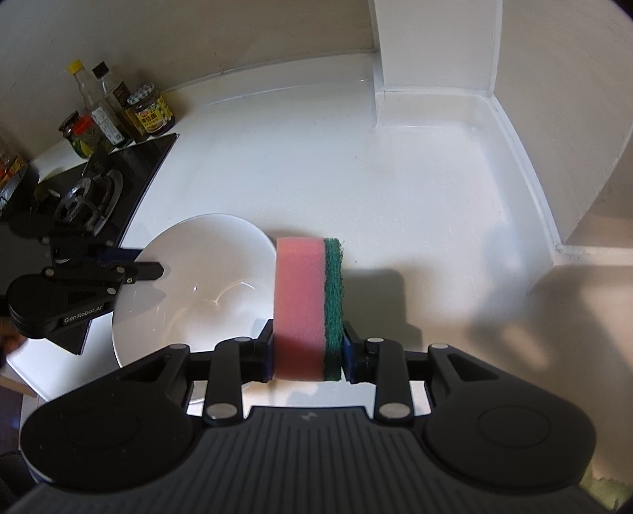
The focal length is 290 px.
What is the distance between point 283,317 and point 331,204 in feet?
0.708

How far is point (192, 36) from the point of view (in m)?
0.395

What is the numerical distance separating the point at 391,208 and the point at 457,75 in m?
0.200

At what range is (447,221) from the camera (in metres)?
0.279

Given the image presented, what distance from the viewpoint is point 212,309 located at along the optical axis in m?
0.271

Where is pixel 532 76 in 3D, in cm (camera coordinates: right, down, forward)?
(21.2, -17.1, 17.8)

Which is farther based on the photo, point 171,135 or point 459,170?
point 171,135

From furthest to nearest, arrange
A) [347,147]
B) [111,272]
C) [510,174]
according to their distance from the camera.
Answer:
[347,147]
[510,174]
[111,272]

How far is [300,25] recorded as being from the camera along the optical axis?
14.76 inches

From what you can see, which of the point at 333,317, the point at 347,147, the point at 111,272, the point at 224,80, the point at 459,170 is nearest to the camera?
the point at 333,317

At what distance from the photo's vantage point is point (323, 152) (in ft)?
1.200

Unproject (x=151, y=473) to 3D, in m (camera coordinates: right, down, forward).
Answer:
(-0.027, 0.038, 0.035)

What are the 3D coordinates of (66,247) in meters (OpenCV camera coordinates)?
(-0.201, -0.008, 0.184)

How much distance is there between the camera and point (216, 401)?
61 millimetres

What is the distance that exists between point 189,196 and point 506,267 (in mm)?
397

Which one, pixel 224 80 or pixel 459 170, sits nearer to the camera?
pixel 459 170

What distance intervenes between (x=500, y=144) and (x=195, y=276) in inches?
14.16

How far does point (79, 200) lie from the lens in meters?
0.371

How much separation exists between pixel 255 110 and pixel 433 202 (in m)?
0.338

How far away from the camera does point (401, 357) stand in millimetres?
83

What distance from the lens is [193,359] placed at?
0.087 meters

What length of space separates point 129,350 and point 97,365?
16.7 cm

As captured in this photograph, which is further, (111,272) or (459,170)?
(459,170)
